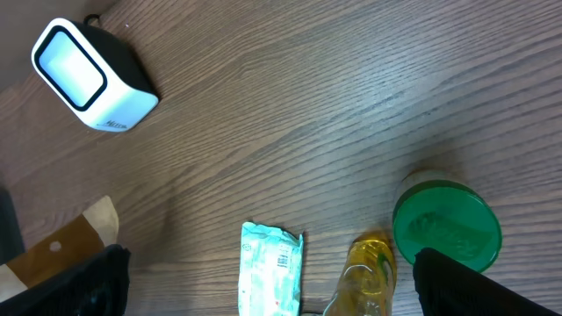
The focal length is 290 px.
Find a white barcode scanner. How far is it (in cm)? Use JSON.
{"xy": [86, 65], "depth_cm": 32.7}
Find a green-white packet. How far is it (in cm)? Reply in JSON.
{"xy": [272, 249], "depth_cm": 31.5}
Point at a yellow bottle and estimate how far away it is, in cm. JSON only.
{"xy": [362, 298], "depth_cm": 20.8}
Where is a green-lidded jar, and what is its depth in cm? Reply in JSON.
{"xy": [443, 218], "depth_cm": 19.1}
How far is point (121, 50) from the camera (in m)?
0.37
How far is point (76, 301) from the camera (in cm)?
7.1
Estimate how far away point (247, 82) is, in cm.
33.0
